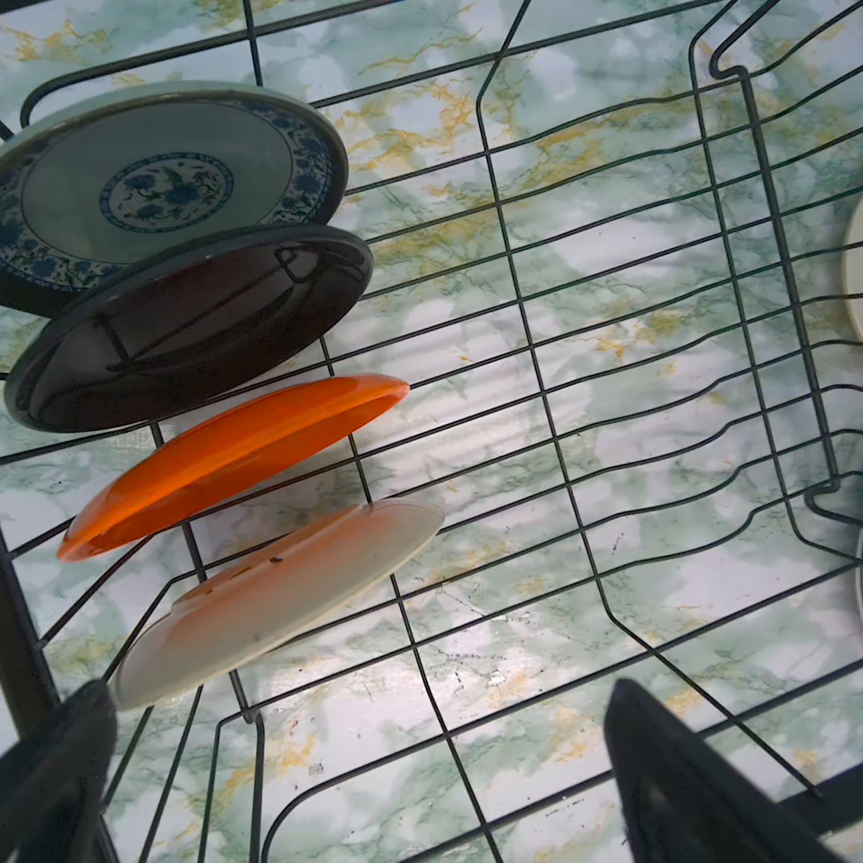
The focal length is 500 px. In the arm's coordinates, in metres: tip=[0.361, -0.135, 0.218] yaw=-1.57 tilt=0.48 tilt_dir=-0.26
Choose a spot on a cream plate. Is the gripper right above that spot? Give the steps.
Cream plate: pixel (283, 600)
Where the gripper would land: (324, 589)
Offset right in the image ≈ -0.013 m
Offset up in the image ≈ -0.005 m
Image right, in the arm's axes = (cos(yaw), sin(yaw)) = (cos(-1.57), sin(-1.57)) = (0.001, -1.000)
Image up, in the arm's axes = (-sin(yaw), cos(yaw)) = (1.000, 0.001)
Move = offset right · image right + offset up · image up = -0.013 · (0.001, -1.000) + (-0.005) · (1.000, 0.001) = (-0.005, 0.013) m
Target = tip + move = (0.361, -0.135) + (-0.005, 0.013) = (0.356, -0.122) m
Distance to move = √((-0.005)² + 0.013²) = 0.014 m
Lined up (within 0.02 m)? 0.014 < 0.02, so yes
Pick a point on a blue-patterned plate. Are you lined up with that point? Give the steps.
Blue-patterned plate: pixel (152, 195)
Where the gripper would land: (324, 589)
Offset right in the image ≈ -0.064 m
Offset up in the image ≈ 0.132 m
Image right, in the arm's axes = (cos(yaw), sin(yaw)) = (cos(-1.57), sin(-1.57)) = (0.001, -1.000)
Image up, in the arm's axes = (-sin(yaw), cos(yaw)) = (1.000, 0.001)
Move = offset right · image right + offset up · image up = -0.064 · (0.001, -1.000) + 0.132 · (1.000, 0.001) = (0.132, 0.064) m
Target = tip + move = (0.361, -0.135) + (0.132, 0.064) = (0.493, -0.071) m
Distance to move = √(0.132² + 0.064²) = 0.147 m
Lined up (within 0.02 m)? 0.147 ≥ 0.02, so no
